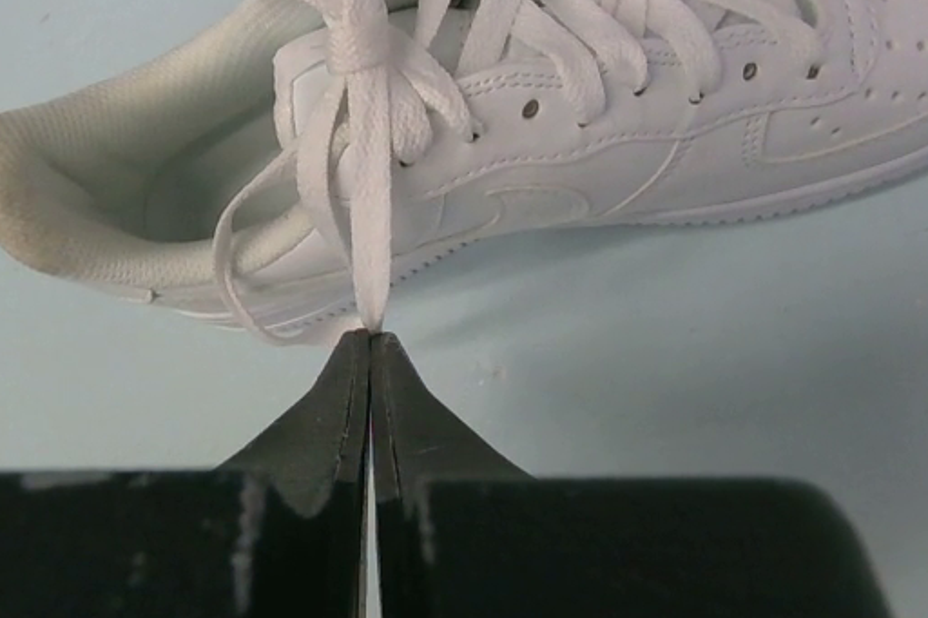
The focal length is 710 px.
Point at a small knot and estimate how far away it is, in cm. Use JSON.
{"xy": [357, 48], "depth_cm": 13.4}
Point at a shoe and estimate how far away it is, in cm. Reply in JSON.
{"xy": [724, 57], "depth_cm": 14.9}
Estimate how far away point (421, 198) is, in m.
0.151
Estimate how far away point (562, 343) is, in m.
0.228
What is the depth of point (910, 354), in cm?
19.6
